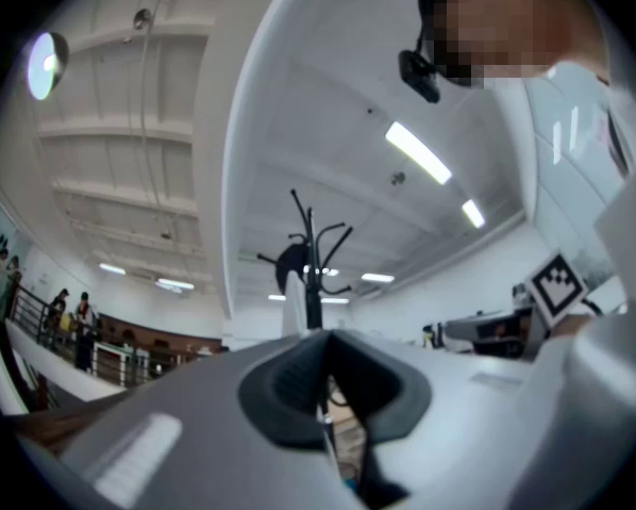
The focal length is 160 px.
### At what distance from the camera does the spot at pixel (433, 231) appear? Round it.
Looks like 396 cm.

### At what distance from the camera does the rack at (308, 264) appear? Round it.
Looks like 56 cm.

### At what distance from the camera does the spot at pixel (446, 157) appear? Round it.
Looks like 200 cm.

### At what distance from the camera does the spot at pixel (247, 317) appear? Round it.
Looks like 534 cm.

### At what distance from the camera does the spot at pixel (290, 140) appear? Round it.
Looks like 210 cm.

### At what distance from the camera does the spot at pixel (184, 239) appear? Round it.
Looks like 341 cm.

